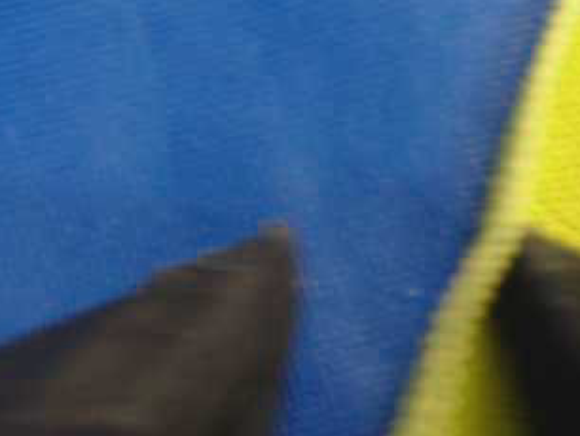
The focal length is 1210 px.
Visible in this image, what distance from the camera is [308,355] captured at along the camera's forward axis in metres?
0.17

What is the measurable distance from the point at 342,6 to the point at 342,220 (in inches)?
1.28

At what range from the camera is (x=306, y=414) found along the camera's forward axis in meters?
0.16

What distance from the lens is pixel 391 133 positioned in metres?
0.17

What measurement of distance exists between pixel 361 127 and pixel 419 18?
1.9 centimetres

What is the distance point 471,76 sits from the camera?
173 millimetres

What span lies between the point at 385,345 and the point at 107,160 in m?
0.05

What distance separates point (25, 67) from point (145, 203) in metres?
0.03

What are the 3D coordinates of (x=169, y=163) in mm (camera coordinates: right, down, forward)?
(-17, -8, 175)

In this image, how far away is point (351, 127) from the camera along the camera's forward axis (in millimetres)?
173

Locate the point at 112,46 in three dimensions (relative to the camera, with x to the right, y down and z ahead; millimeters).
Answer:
(-26, -25, 181)

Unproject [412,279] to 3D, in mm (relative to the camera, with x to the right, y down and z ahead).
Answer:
(17, 9, 166)

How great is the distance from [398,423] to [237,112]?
0.05 m

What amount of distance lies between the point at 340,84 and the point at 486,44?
22 mm

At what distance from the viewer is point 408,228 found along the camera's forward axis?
6.62 inches

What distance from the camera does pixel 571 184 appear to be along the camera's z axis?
0.17 metres

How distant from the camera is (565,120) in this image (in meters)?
0.17

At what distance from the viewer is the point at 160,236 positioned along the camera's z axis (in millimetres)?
173
